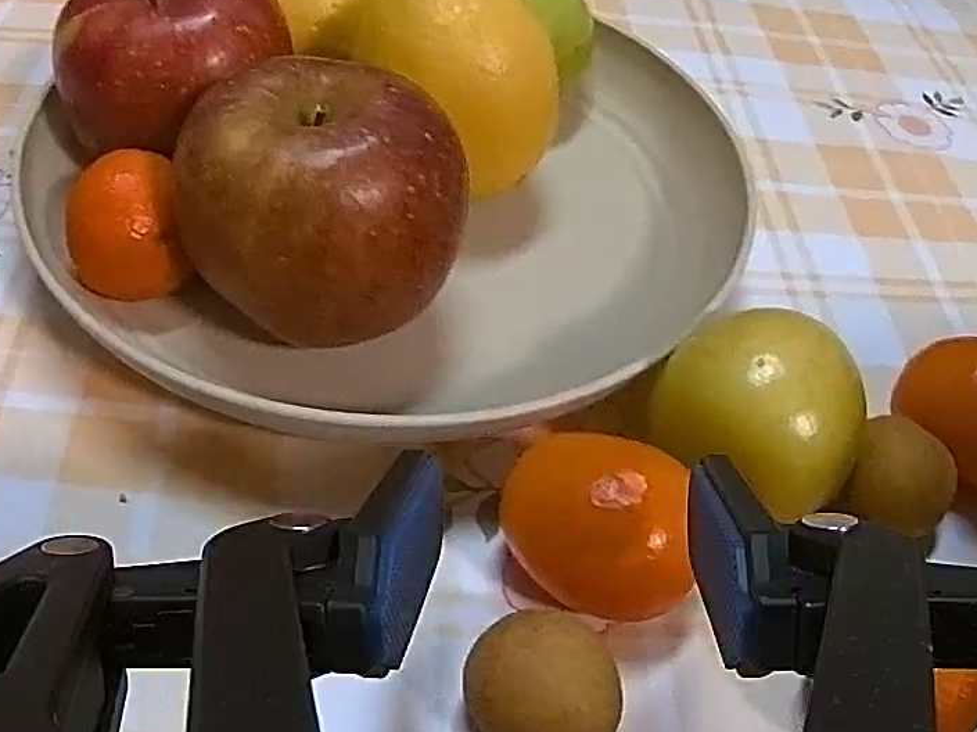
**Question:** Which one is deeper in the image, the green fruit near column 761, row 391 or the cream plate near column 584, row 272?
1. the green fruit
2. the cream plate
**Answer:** 2

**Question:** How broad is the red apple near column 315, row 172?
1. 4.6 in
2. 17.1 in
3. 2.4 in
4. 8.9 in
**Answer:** 3

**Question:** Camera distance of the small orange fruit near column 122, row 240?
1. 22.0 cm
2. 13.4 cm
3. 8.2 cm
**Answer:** 1

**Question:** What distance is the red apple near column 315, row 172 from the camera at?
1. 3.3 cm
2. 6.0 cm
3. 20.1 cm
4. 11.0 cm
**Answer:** 3

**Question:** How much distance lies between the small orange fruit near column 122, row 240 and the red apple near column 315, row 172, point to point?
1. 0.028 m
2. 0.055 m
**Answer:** 2

